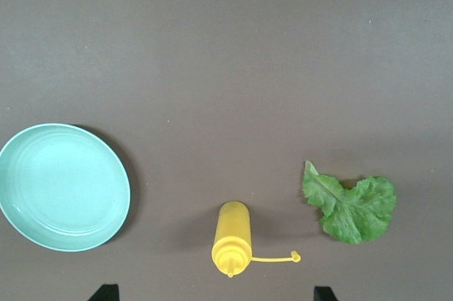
Question: Would a person facing the camera need to reach to their left to get the green lettuce leaf?
Answer: Yes.

Question: Assuming x increases rightward, does the green lettuce leaf have a smaller x-coordinate than the image's centre pixel?
Answer: No.

Question: Which way should the camera pan to push the mint-green plate @ (x=63, y=193) further from the centre of the view, right or left?
Answer: Right.

